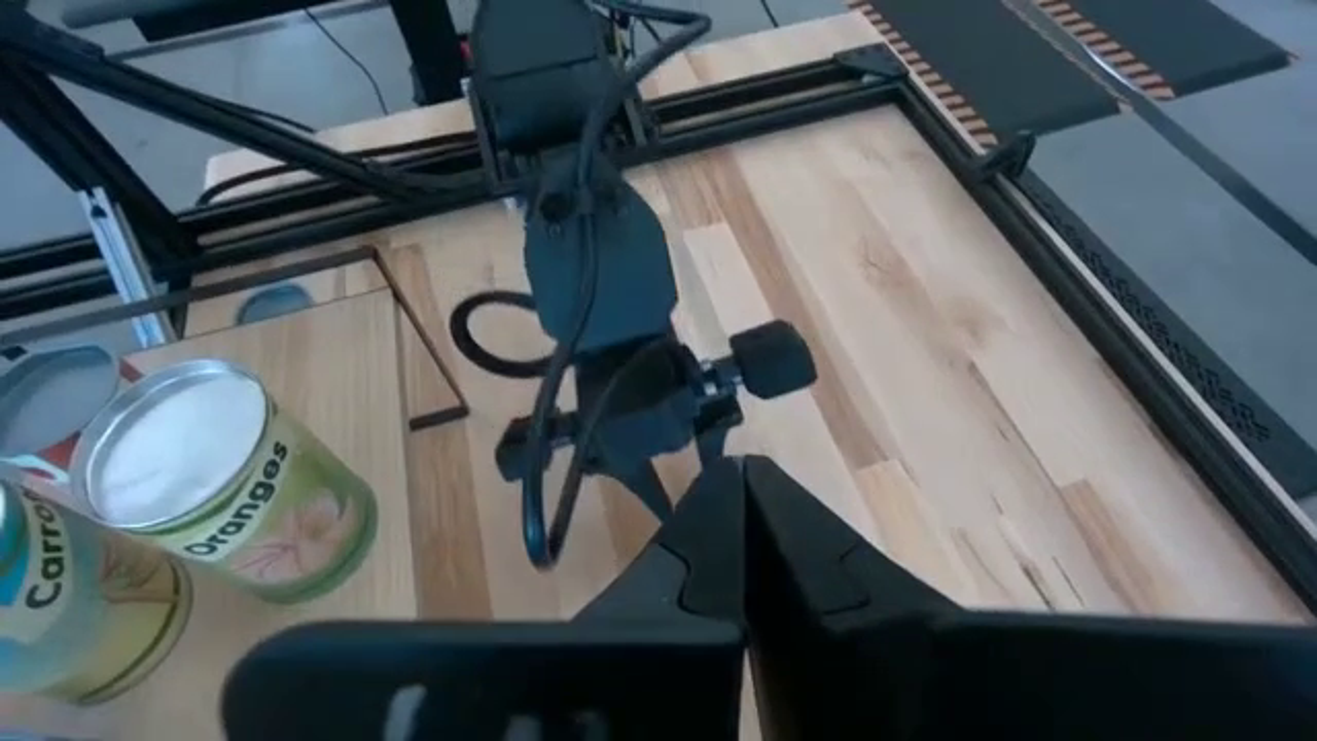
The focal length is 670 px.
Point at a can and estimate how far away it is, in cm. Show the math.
Location: (202, 472)
Edge pixels: (193, 560), (269, 398)
Size in the image = sqrt((269 - 193)^2 + (560 - 398)^2) = 179 px
Real size: about 6.4 cm
Distance from the camera = focal length * real size / size in the image = 670 * 6.4 / 179 = 24.0 cm
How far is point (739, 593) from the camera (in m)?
0.064
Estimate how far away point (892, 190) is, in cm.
64.4
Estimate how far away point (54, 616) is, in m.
0.245
